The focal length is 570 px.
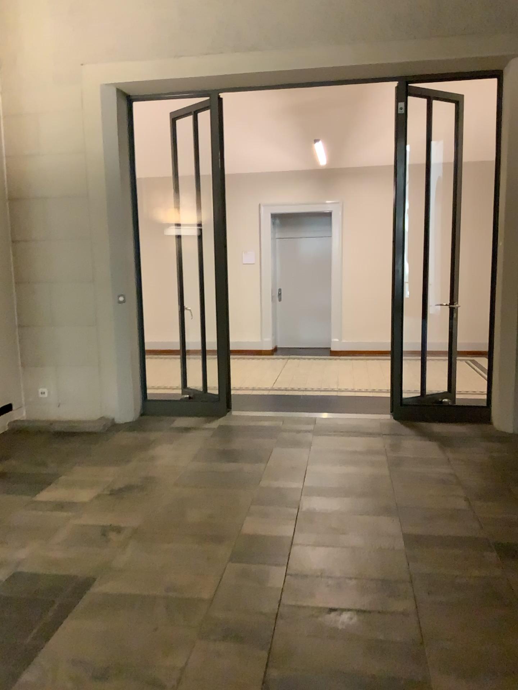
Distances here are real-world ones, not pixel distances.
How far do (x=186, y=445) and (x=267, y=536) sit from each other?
173 centimetres

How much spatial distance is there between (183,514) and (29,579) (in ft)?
3.12

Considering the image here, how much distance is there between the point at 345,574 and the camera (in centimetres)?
278

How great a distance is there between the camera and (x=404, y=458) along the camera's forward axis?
4.34 metres

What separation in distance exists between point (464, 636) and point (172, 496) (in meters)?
2.01

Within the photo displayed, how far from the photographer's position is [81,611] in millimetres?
2555

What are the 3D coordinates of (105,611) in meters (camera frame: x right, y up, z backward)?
(-0.68, -1.22, -2.55)

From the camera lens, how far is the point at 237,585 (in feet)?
8.92

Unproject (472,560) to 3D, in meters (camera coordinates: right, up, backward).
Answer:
(1.07, -1.12, -2.87)

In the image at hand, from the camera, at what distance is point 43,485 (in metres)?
4.00

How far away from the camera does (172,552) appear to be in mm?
3039

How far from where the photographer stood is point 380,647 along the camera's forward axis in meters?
2.27

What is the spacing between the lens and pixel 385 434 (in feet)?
16.2

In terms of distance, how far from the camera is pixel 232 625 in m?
2.43

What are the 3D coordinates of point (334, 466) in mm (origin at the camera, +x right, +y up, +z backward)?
(562, -947, -4211)

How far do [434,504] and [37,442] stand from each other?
3271 millimetres

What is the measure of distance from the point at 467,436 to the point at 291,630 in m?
2.92
